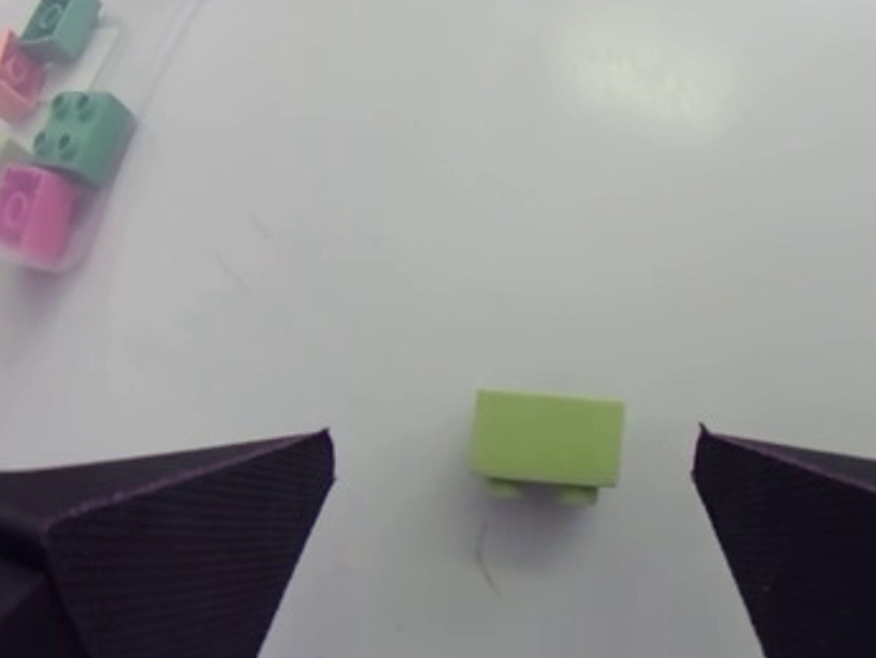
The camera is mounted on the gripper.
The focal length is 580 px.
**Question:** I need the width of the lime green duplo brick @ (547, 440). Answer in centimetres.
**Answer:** 2.0 centimetres.

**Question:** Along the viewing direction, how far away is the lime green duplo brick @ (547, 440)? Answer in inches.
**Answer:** 4.7 inches.

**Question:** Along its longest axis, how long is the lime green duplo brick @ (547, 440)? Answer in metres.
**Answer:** 0.032 metres.

